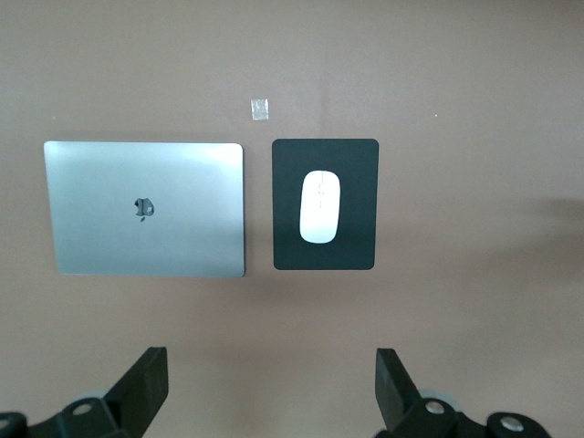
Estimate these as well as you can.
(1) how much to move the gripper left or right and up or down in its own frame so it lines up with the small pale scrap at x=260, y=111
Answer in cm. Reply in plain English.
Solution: To line the gripper up with the small pale scrap at x=260, y=111 in its own frame, it should move 4.2 cm left and 19.6 cm up.
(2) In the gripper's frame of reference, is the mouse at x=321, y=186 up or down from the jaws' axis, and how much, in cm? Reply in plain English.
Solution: The up/down move of the end effector in its own frame that lines it up with the mouse at x=321, y=186 is 8.4 cm up.
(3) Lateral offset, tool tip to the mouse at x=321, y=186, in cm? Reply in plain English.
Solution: Taken left-right from the claw, the mouse at x=321, y=186 is located 5.1 cm right.
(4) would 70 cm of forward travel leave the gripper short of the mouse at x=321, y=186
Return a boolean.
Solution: false
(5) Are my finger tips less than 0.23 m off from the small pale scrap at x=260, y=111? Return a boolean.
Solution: false
